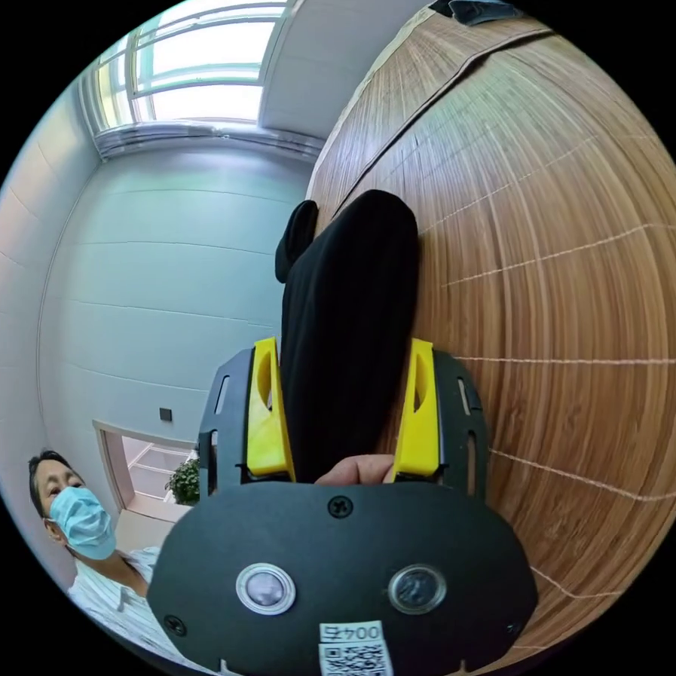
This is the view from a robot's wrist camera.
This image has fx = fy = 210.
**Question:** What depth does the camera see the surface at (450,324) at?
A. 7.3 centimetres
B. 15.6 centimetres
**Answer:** B

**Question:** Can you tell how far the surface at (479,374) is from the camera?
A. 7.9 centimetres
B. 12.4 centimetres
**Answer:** B

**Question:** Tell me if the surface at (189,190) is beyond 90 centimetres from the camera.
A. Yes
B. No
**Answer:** A

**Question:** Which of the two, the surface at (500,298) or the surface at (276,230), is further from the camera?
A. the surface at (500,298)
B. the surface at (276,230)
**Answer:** B

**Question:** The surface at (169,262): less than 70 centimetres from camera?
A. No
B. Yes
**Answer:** A

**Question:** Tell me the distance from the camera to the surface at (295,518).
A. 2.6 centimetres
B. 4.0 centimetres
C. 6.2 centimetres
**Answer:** B

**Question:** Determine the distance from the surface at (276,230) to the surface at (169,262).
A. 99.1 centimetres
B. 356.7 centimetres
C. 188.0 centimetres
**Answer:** A

